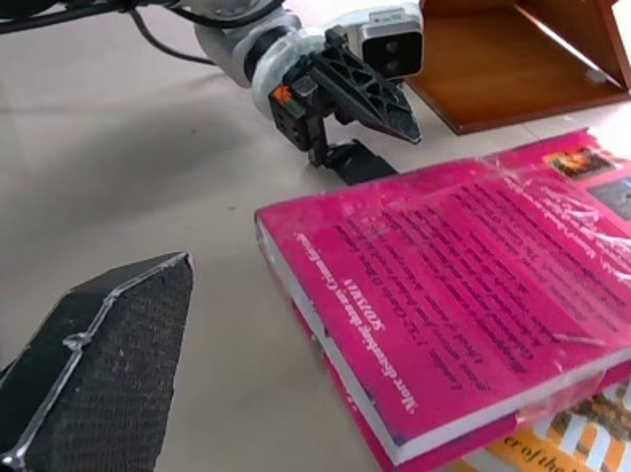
- I want to know how far point (447, 257) is from point (407, 74). (in cm) Leave out the unit.
= 14.4
- I want to know how far point (276, 241) is from point (323, 402). (in cm) Leave out the unit.
= 7.5
- I want to know how far point (284, 53) is from point (407, 111). (in cm) Leave out the unit.
= 7.8
- Where along the depth axis is point (371, 109), counting from the camera? (in cm) Leave out the unit.
= 31.9
